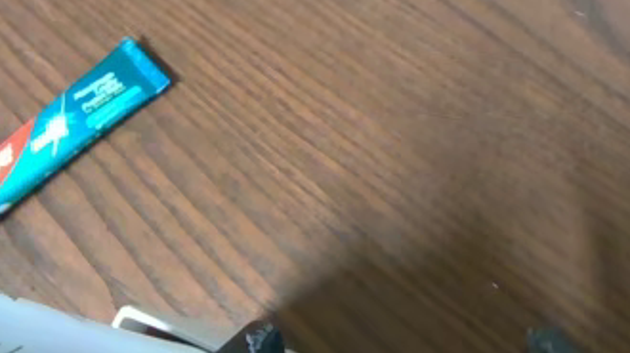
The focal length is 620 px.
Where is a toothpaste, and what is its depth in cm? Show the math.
Location: (126, 81)
Endpoints: (8, 138), (43, 181)
Size in pixels = √((43 − 8)² + (181 − 138)²) = 55 px
Physical size ≈ 2.3 cm
Distance from the camera = focal length × physical size / size in pixels = 620 × 2.3 / 55 = 25.9 cm
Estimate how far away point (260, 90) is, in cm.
28.1
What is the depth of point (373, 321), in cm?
24.0
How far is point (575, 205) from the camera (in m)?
0.246
